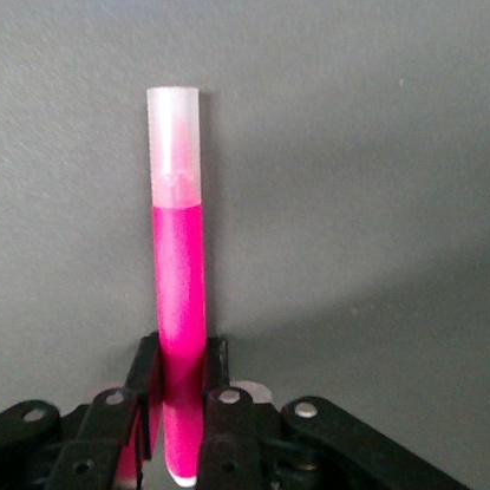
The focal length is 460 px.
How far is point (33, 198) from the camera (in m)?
0.156
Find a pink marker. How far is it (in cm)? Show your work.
Pixel: (177, 279)
Opposite edges: (155, 287), (205, 285)
Apparent size = √((205 - 155)² + (287 - 285)²) = 50 px
Real size ≈ 1.6 cm
Depth = focal length · real size / apparent size = 460 · 1.6 / 50 = 14.7 cm
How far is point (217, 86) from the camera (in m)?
0.148
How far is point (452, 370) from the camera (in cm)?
16.3
